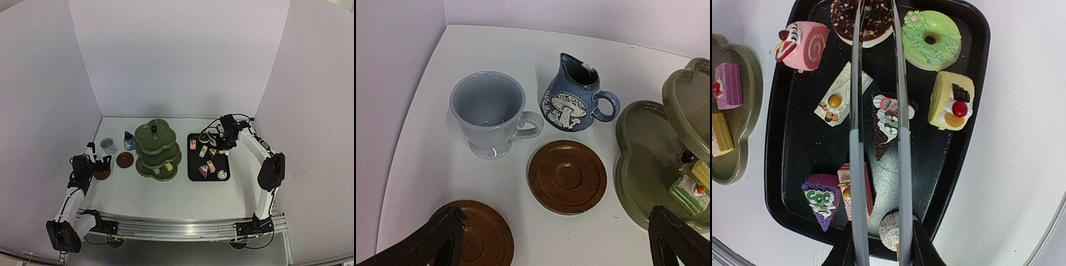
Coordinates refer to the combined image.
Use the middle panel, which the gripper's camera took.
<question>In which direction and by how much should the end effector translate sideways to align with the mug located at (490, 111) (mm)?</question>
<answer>Should be 93 millimetres to the left.</answer>
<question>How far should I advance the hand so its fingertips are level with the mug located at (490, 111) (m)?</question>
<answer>Roughly 0.204 metres ahead of the tips.</answer>
